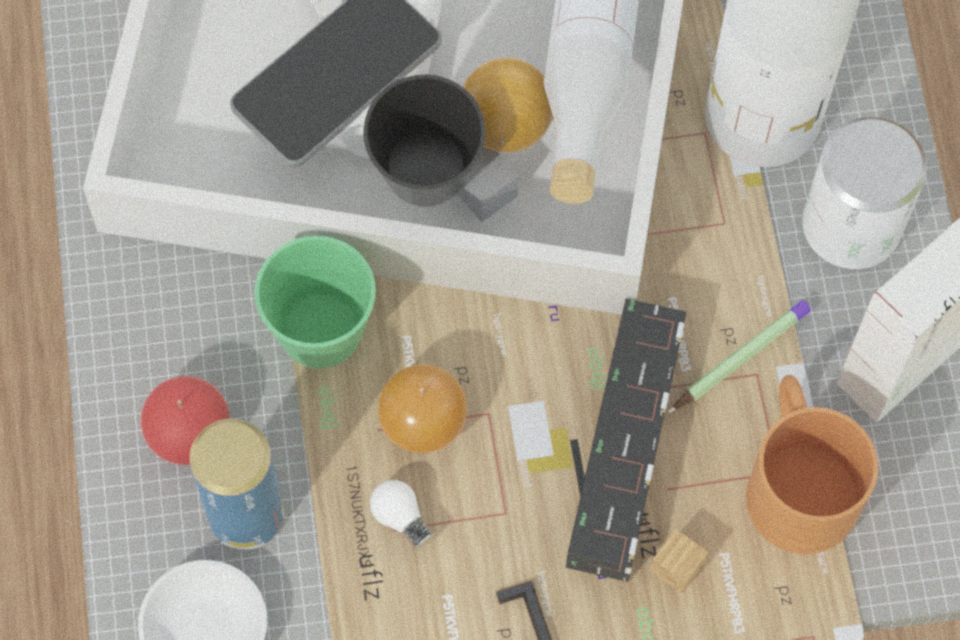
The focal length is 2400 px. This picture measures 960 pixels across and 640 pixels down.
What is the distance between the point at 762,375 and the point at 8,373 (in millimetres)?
940

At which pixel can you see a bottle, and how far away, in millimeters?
[586,85], 1688 millimeters

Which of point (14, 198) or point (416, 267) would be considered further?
point (14, 198)

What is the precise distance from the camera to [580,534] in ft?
5.43

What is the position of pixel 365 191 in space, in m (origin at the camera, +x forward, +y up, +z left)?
(1.789, 0.096, 0.085)

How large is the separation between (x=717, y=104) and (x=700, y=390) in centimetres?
21.3

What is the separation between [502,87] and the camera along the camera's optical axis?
171.4cm

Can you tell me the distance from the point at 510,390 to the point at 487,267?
0.300 ft

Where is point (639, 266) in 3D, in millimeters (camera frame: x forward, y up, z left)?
(1690, 38, -112)

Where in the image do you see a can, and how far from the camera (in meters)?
(237,483), 1.569 meters

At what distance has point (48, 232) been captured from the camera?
2.45m

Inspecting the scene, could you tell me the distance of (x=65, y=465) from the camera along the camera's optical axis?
7.741ft

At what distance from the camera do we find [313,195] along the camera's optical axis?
1.79 m

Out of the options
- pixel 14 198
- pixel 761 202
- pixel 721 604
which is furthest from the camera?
pixel 14 198

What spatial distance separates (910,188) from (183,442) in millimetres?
536

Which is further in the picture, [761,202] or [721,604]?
[761,202]

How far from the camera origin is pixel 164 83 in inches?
71.71

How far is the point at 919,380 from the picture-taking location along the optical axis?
5.668ft

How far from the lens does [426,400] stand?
5.478 feet
